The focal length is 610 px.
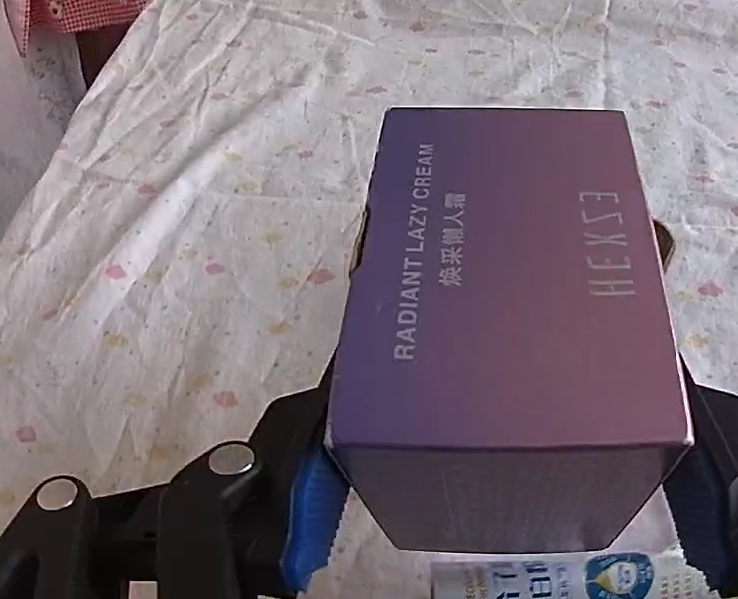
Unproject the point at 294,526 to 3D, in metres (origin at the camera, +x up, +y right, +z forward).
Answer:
(-0.031, -0.011, 0.080)

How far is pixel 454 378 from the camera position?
0.297ft

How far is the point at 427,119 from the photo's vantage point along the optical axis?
0.128 meters

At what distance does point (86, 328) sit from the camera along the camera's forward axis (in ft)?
0.836

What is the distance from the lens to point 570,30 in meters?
0.371

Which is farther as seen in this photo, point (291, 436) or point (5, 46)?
point (5, 46)

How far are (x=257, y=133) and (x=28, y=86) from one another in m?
0.912

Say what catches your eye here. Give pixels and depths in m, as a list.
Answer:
- purple rectangular cardboard box (509, 304): 0.096 m

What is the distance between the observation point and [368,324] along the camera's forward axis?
0.098 metres

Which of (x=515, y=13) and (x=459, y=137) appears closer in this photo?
(x=459, y=137)

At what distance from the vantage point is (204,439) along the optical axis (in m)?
0.220

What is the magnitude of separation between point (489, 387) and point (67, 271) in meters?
0.253

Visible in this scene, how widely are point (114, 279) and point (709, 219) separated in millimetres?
285

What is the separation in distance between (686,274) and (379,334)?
0.652ft

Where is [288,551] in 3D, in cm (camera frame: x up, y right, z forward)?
(-3.3, -1.2, 7.6)

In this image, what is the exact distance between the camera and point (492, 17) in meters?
0.380

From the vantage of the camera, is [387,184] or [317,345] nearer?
[387,184]

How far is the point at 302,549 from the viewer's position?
8.0cm
